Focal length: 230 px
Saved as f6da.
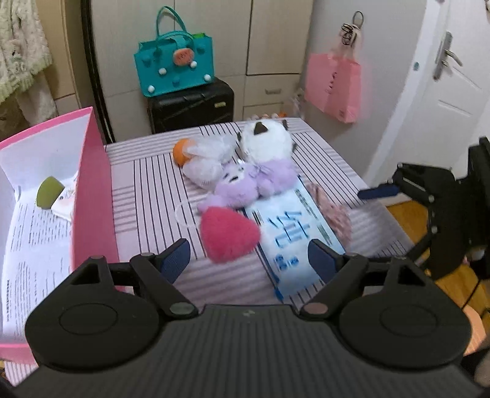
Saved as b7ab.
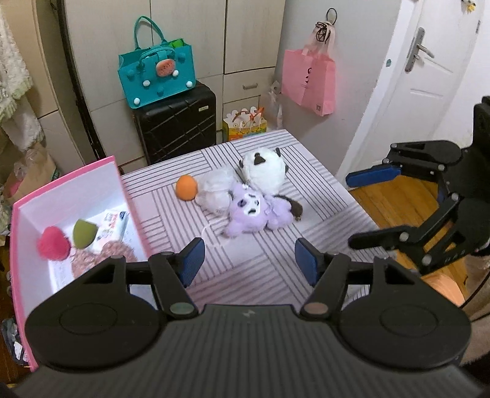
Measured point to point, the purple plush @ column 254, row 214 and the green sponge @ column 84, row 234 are 28.2 cm apart.
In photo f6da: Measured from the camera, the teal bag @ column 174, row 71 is 76.0 cm away.
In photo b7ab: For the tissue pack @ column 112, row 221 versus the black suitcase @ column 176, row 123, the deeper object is the black suitcase.
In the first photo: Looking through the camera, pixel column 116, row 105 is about 89.7 cm away.
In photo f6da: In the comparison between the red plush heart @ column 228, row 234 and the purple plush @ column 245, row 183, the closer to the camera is the red plush heart.
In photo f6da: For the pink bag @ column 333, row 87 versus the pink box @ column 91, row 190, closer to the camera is the pink box.
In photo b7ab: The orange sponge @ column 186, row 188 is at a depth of 38.0 cm.
